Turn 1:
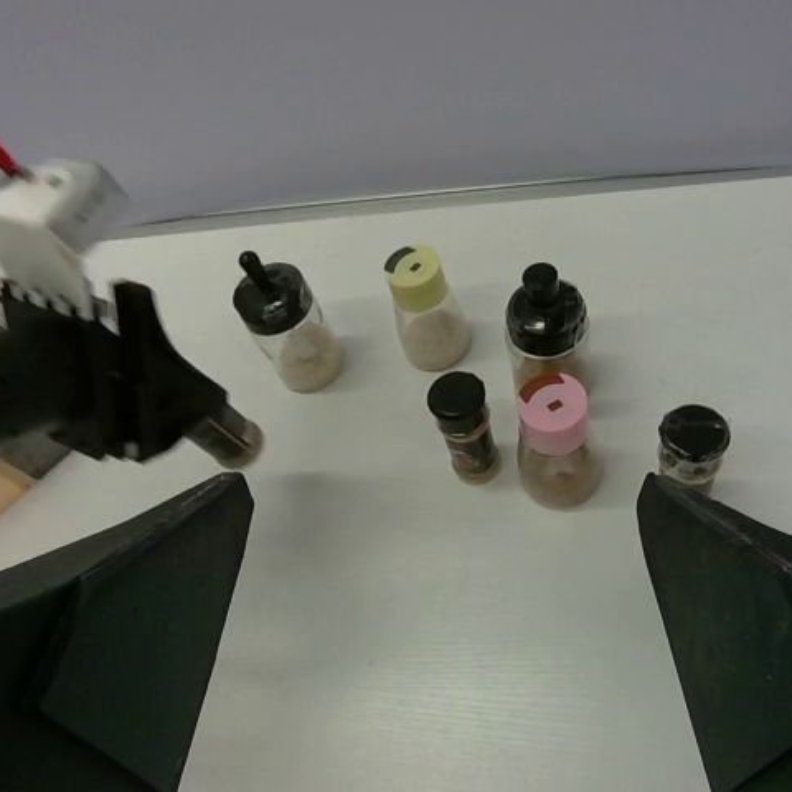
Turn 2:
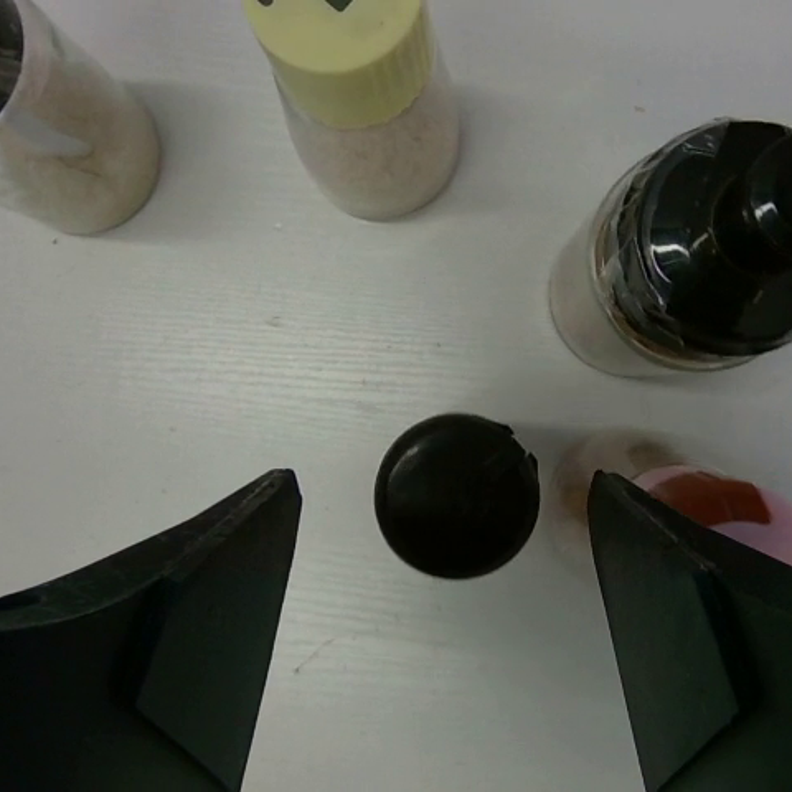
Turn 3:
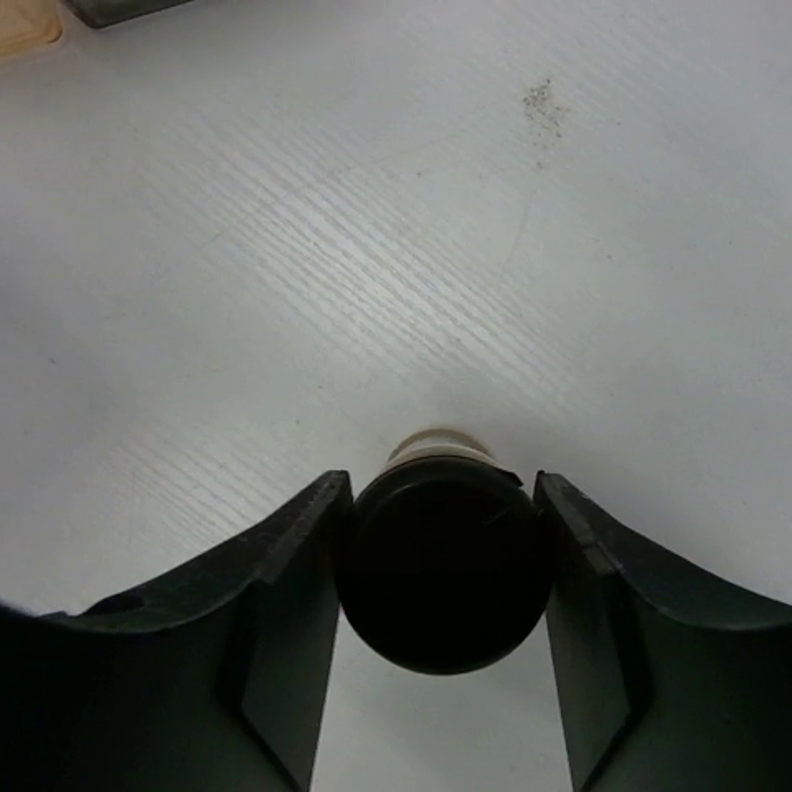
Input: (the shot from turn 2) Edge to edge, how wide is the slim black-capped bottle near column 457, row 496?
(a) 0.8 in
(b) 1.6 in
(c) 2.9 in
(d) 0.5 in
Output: b
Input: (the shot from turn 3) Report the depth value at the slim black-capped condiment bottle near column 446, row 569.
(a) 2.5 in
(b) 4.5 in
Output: b
